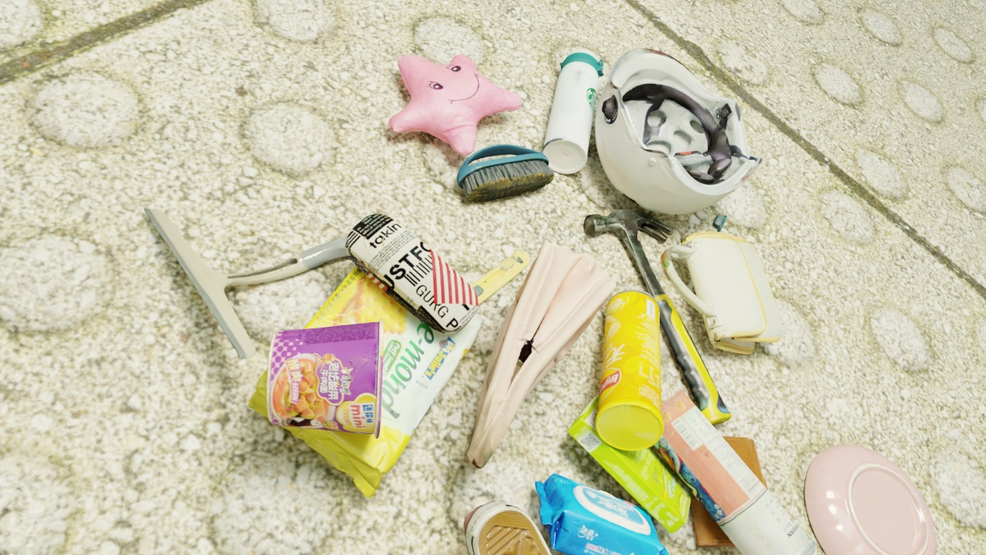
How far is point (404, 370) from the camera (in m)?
0.724
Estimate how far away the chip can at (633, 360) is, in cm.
82.8
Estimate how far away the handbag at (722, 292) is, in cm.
95.7
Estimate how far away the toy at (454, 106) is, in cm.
98.4
